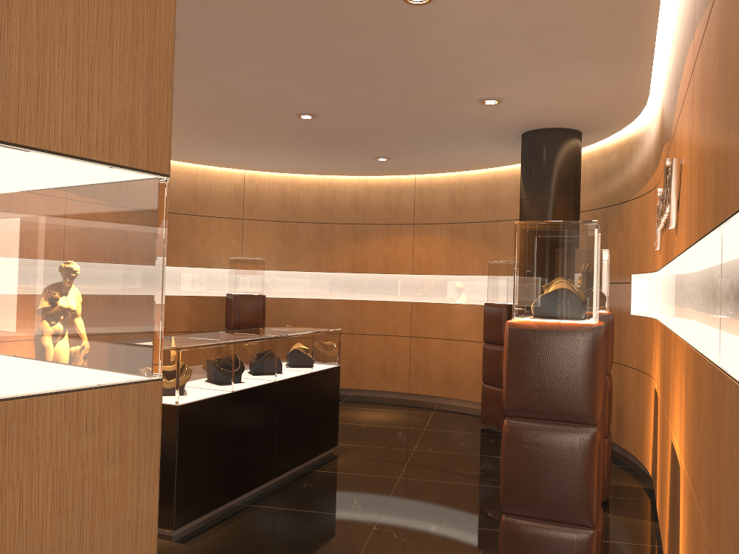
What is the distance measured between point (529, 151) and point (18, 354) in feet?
20.2

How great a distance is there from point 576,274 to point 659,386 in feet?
6.86

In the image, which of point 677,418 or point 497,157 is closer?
point 677,418

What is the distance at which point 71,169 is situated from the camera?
1.10 m

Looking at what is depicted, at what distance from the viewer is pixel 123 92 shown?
1.18 meters

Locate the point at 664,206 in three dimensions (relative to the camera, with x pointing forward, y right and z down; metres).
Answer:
(3.81, 1.76, -0.42)

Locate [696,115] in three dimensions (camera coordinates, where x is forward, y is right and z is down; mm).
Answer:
(2506, 1281, -634)

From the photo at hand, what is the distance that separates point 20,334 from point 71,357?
101 mm

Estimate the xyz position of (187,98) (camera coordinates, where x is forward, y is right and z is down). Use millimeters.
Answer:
(5813, -1655, -1622)

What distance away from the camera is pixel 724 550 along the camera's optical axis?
1604mm

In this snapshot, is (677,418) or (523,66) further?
(523,66)

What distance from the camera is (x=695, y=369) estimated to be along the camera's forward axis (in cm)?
235

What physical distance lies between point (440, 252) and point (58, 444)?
8342 mm

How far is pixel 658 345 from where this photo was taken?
4.93 meters

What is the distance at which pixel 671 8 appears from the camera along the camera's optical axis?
381 cm

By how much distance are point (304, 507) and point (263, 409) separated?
816mm

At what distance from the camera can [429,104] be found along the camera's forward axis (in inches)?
228

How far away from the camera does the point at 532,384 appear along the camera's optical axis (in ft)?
10.3

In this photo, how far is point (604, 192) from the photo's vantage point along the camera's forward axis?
703 cm

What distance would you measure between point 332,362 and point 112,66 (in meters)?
5.23

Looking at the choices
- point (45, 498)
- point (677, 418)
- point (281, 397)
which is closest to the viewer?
point (45, 498)

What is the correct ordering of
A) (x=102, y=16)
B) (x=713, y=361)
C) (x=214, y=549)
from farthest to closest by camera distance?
1. (x=214, y=549)
2. (x=713, y=361)
3. (x=102, y=16)

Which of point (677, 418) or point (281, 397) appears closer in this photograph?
point (677, 418)
